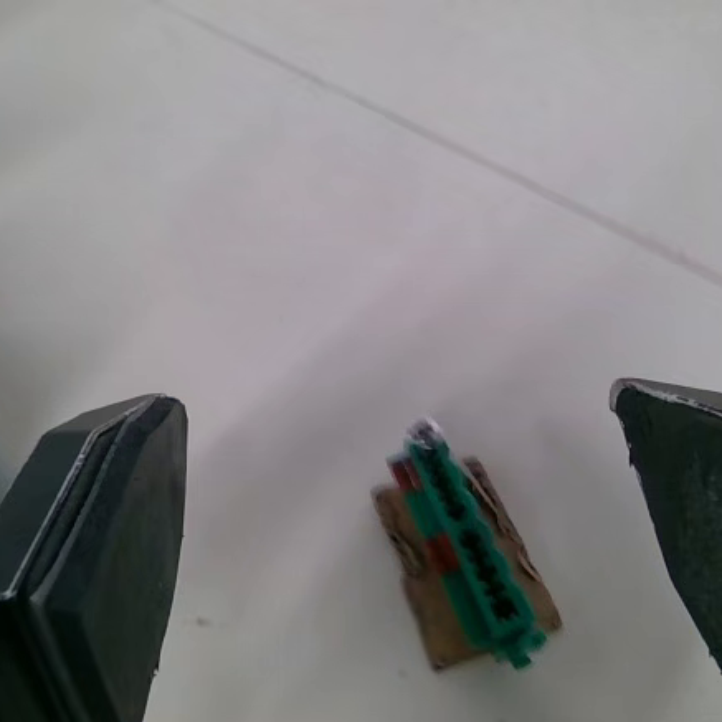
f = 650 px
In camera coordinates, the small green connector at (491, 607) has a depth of 0.12 meters.
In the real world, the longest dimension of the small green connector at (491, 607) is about 0.05 meters.
